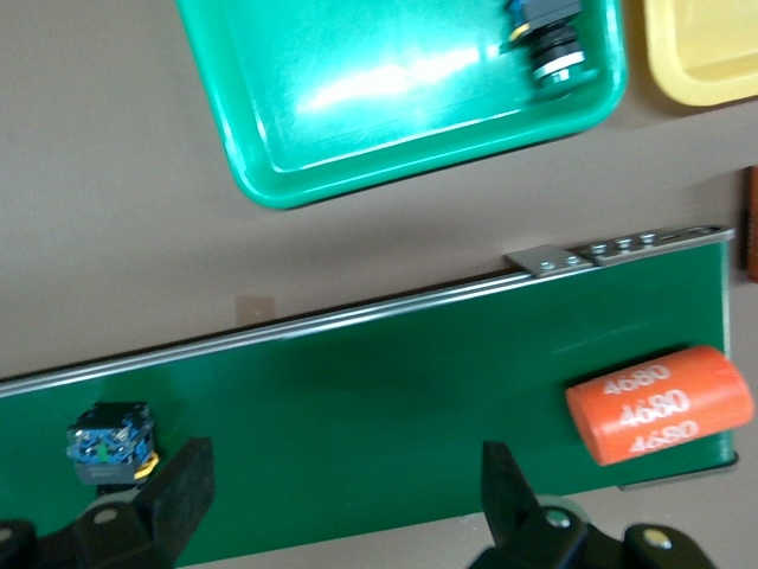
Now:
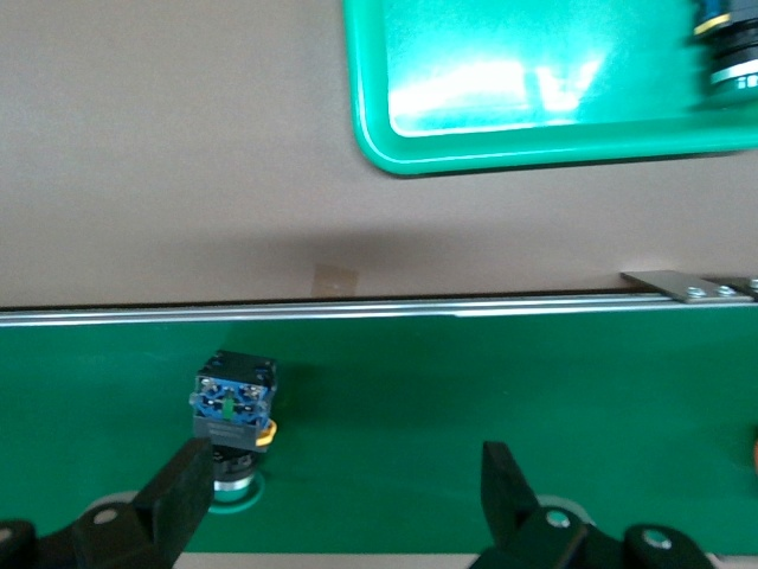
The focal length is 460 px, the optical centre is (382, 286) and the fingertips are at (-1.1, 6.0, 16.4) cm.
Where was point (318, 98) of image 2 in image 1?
[204, 153]
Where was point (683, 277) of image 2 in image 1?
[552, 251]
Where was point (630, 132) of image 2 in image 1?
[476, 133]
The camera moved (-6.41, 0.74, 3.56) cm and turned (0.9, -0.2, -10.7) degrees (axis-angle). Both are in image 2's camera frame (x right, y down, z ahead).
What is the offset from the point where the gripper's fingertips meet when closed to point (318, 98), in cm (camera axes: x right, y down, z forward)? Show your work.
Match in image 1: (204, 153)
Lens distortion: small
Corrected for the turn = (204, 153) rotated by (-0.9, 0.2, 10.7) degrees = (234, 131)
Shift in x = 234 - 318 = -84 px
Pixels from centre = 234 - 382 = -148 px
Depth = (focal length * move right - pixels from centre * move ahead) / shift = (460 * (-6.41) - (-148) * 3.56) / (-84) = (-2948.6 - (-526.88)) / (-84) = -2421.72 / (-84) = 28.8 cm
Right of the camera = (x - centre x) * depth / focal length = (318 - 382) * 28.8 / 460 = -4.0 cm
Down from the camera = (y - centre y) * depth / focal length = (98 - 286) * 28.8 / 460 = -11.8 cm
From the fingertips = (right, down, depth) - fingertips = (-4.0, -11.8, 28.8) - (-1.1, 6.0, 16.4) = (-2.9, -17.8, 12.4) cm
Is that point where the fingertips would close? no
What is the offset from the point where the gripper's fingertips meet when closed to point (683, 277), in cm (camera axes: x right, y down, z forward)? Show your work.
Match in image 1: (552, 251)
Lens distortion: small
Corrected for the turn = (552, 251) rotated by (-0.9, 0.2, 10.7) degrees = (557, 291)
Shift in x = 557 - 683 = -126 px
Pixels from centre = 557 - 382 = 175 px
Depth = (focal length * move right - pixels from centre * move ahead) / shift = (460 * (-6.41) - 175 * 3.56) / (-126) = (-2948.6 - 623) / (-126) = -3571.6 / (-126) = 28.3 cm
Right of the camera ≈ 18.8 cm
Down from the camera ≈ -0.5 cm
From the fingertips = (right, down, depth) - fingertips = (18.8, -0.5, 28.3) - (-1.1, 6.0, 16.4) = (19.9, -6.5, 11.9) cm
Is that point where the fingertips would close? no
